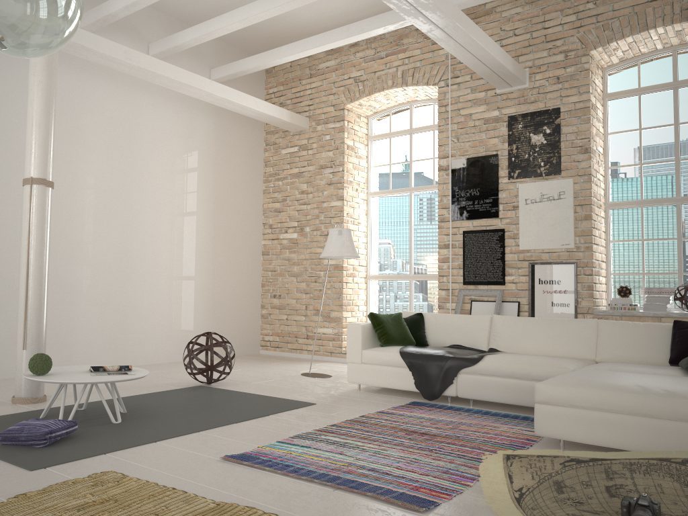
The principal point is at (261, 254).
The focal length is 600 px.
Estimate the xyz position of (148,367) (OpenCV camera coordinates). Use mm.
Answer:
(-1437, 1424, 7598)

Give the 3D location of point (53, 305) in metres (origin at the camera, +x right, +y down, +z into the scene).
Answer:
(-2.38, 0.58, 6.86)

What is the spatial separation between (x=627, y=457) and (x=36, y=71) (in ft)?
16.6

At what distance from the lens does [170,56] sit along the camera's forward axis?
8308 mm

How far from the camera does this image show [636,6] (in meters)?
6.42

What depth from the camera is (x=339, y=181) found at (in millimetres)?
8775

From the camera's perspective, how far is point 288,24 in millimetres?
8509

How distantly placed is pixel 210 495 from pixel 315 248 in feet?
20.9

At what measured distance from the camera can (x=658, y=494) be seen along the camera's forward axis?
2.79m

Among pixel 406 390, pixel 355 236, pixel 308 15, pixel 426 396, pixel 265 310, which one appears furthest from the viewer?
pixel 265 310

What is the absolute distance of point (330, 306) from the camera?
28.7ft

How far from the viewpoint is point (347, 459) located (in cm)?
349

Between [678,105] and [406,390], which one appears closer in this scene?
[406,390]

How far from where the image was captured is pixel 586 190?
21.8ft

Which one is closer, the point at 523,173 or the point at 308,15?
the point at 523,173

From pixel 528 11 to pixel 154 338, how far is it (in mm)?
6174

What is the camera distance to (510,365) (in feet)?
16.5

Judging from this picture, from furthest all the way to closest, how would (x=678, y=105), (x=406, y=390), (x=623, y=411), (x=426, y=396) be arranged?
(x=678, y=105)
(x=406, y=390)
(x=426, y=396)
(x=623, y=411)

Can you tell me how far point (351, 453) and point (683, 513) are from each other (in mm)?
1646

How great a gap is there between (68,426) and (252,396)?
2069 mm

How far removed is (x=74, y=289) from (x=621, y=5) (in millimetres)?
6895

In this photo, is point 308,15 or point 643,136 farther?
point 308,15

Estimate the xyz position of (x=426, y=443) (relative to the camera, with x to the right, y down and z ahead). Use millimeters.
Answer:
(1082, 1231, 3917)
